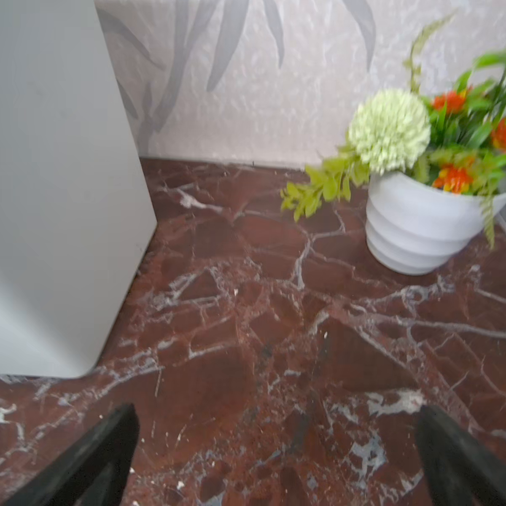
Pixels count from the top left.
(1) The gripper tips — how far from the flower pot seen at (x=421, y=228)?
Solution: 23.3 cm
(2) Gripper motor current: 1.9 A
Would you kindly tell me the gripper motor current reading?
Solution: The gripper motor current is 1.9 A.
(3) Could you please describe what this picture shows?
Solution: A white ribbed pot of green leaves with orange and pale green flowers stands on a reddish-brown veined surface, beside a large pale grey object and in front of a patterned wall, with two dark gripper fingers at the lower edges.
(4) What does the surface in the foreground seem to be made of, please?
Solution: Polished marble or similar stone
